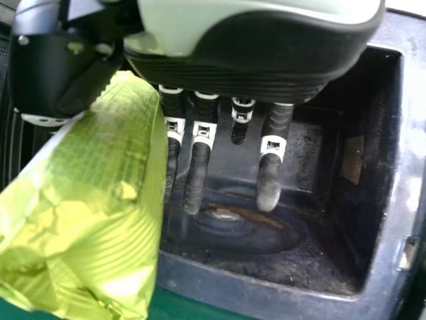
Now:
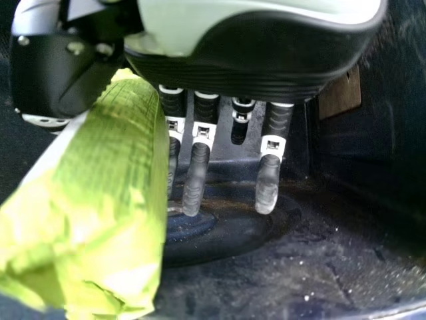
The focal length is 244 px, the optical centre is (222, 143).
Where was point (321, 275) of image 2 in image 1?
[301, 272]
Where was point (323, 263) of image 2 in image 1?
[304, 268]
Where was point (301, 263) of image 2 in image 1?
[294, 265]
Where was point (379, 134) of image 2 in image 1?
[359, 208]
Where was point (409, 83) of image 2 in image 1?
[374, 193]
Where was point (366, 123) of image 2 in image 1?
[357, 197]
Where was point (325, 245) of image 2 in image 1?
[311, 260]
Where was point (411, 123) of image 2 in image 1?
[369, 213]
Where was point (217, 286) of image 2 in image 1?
[255, 266]
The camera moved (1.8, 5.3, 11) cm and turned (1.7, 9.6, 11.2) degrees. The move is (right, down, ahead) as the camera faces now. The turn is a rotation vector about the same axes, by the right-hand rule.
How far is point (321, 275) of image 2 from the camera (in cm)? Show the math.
Same point in image 1: (301, 272)
Lens distortion: too large to triangulate
Estimated depth ≈ 8.0 cm
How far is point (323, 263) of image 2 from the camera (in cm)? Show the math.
Same point in image 1: (304, 268)
Lens distortion: too large to triangulate
Estimated depth ≈ 9.0 cm
